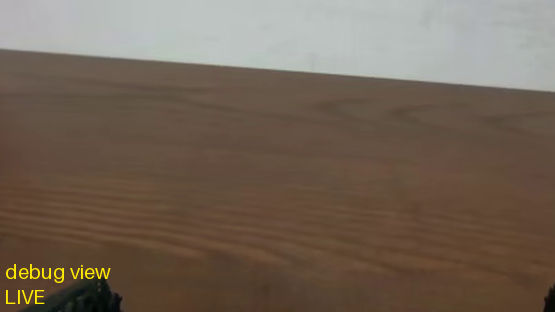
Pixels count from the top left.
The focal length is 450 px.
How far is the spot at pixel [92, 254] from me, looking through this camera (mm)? 334
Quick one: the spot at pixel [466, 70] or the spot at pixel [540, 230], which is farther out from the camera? spot at pixel [466, 70]
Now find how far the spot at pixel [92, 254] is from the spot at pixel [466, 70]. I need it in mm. 485
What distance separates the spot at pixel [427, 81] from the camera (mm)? 588
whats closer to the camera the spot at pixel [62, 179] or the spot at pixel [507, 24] spot at pixel [62, 179]
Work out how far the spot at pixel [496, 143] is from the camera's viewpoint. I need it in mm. 455
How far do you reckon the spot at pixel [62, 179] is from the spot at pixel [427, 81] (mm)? 443
